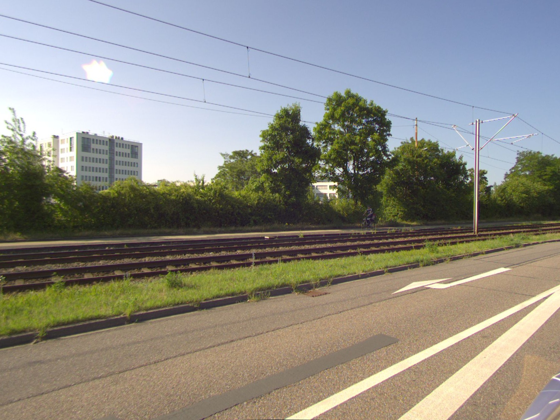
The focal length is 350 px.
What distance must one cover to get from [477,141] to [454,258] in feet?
50.0

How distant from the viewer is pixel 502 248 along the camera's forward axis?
13316 millimetres

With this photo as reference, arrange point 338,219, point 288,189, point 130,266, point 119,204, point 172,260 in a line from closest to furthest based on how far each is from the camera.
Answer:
point 130,266 < point 172,260 < point 119,204 < point 288,189 < point 338,219

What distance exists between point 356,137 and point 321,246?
17.8 metres

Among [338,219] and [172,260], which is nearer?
[172,260]

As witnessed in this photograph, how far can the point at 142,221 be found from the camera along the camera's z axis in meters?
20.5

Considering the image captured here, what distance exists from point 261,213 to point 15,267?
16.9 meters

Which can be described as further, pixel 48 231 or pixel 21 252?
pixel 48 231

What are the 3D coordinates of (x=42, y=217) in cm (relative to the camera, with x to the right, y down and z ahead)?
(-1202, 36, 1773)

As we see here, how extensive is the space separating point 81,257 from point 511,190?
59.5 m

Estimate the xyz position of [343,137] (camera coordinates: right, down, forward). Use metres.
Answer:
(5.35, -5.85, 28.96)

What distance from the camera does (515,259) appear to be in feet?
34.7

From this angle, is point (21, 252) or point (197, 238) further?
point (197, 238)

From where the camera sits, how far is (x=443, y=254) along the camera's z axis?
10.7 metres

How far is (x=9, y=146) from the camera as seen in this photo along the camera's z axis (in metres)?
16.8

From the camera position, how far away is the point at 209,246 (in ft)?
47.4

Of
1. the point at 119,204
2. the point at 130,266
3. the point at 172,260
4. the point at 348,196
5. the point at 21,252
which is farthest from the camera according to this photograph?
the point at 348,196

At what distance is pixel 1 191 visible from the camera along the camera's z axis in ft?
55.1

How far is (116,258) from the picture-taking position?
36.1 ft

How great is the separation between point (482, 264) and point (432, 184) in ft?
99.9

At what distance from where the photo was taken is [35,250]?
39.3 ft

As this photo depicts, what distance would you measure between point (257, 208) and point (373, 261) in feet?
52.6

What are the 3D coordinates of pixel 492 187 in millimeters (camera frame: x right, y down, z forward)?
(29180, -2959, 47356)
